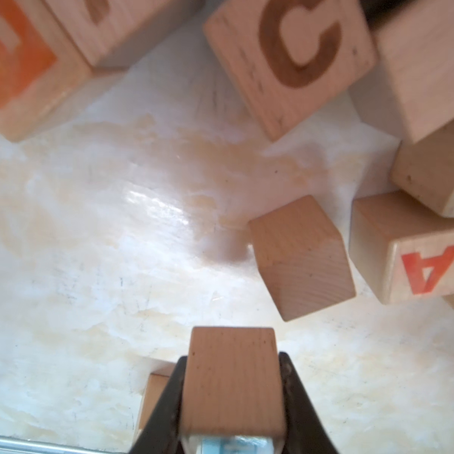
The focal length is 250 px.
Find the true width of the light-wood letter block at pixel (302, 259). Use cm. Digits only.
2.9
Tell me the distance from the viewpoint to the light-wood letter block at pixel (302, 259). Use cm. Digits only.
8.5
